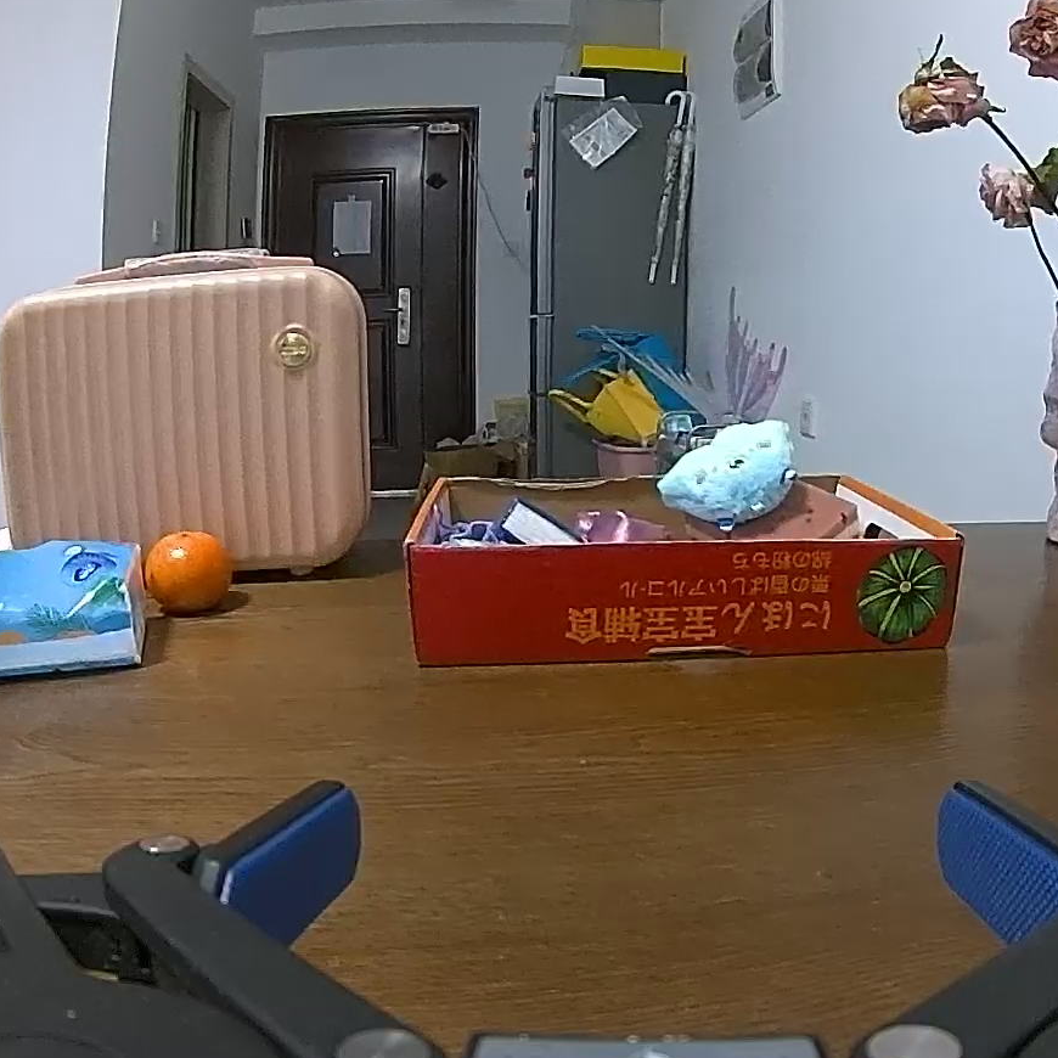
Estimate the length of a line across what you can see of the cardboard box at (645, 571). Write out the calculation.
Actual span ≈ 32.1 cm
Opposite edges: (408, 572), (958, 570)
Span in pixels = √((958 - 408)² + (572 - 570)²) = 550 px
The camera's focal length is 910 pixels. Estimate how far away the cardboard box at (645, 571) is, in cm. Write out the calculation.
Depth = focal length × actual span / span in pixels = 910 × 32.1 / 550 = 53.1 cm
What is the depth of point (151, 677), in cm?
46.5
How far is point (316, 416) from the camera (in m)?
0.63
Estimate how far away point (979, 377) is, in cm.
140.7
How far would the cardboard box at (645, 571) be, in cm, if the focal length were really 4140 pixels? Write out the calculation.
Depth = focal length × actual span / span in pixels = 4140 × 32.1 / 550 = 241.6 cm
